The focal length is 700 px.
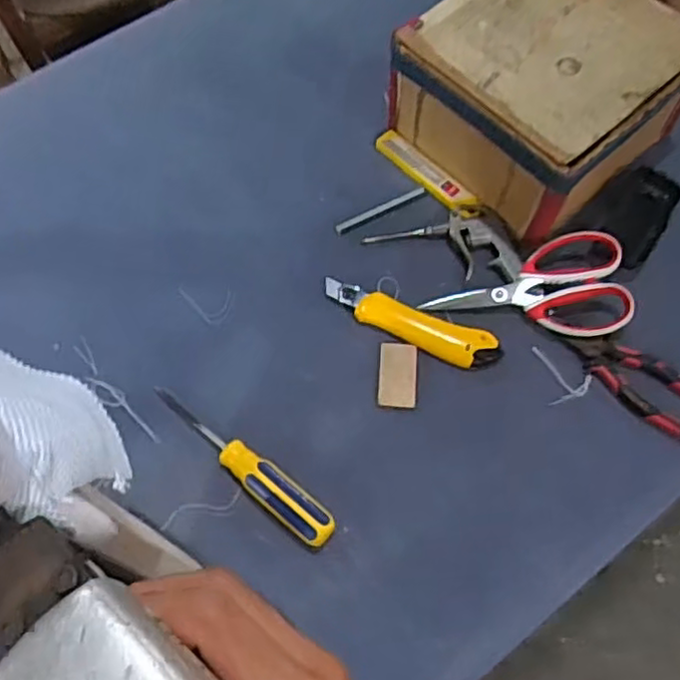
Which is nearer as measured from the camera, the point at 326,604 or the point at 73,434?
the point at 73,434

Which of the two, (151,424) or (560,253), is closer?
(151,424)

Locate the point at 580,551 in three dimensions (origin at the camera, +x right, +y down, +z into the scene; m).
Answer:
(0.225, 0.198, 0.656)

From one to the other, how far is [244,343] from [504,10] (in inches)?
15.74

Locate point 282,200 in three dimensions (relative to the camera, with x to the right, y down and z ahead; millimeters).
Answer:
(-59, -144, 728)

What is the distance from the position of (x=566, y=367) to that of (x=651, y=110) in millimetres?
243

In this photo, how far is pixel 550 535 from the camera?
661 mm

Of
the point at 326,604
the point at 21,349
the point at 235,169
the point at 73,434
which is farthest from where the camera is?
the point at 235,169

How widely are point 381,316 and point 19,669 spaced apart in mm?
501

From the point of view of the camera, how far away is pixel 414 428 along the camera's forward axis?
65.5 cm

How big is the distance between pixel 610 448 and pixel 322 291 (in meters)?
0.306

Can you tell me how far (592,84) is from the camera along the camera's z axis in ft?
2.087

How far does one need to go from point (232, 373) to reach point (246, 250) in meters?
0.133

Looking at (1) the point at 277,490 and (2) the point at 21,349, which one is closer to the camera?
(1) the point at 277,490

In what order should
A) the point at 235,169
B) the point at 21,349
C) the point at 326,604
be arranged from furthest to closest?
the point at 235,169
the point at 21,349
the point at 326,604

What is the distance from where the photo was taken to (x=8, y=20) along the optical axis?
122.5 centimetres

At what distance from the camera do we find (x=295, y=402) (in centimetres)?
63.5

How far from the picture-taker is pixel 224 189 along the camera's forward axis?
2.431ft

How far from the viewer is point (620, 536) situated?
65.2 centimetres

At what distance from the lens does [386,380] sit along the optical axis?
0.645 meters

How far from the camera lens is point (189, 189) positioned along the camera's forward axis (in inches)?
29.25

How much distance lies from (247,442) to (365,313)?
16.2 cm

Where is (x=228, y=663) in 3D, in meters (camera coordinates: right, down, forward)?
(-0.035, 0.103, 0.223)
